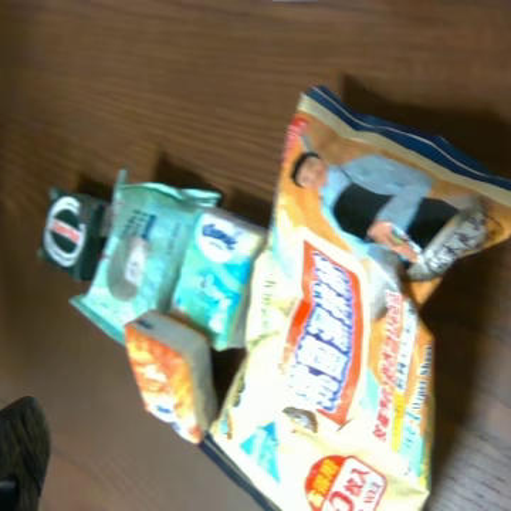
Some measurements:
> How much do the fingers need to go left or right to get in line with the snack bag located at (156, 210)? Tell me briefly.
Maybe 2.9 in left.
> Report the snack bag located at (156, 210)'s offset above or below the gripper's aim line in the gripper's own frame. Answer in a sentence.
Go 1.1 in down.
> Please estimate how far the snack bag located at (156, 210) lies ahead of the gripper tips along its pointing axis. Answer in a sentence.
I'd say 8.3 in.
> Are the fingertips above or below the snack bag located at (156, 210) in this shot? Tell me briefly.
In the shot, the fingertips are below the snack bag located at (156, 210).
